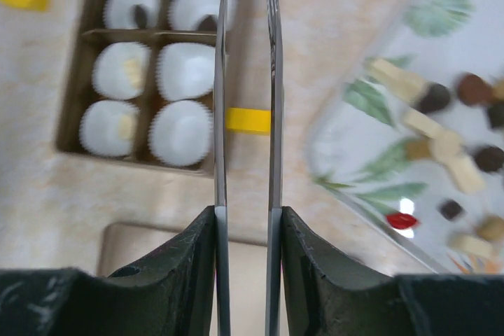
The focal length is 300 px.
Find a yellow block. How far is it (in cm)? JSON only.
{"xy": [246, 120], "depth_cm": 34.6}
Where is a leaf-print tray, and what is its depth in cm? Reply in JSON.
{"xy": [453, 38], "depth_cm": 32.9}
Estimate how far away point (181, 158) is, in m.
0.36
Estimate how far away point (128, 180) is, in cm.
39.4
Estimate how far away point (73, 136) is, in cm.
37.0
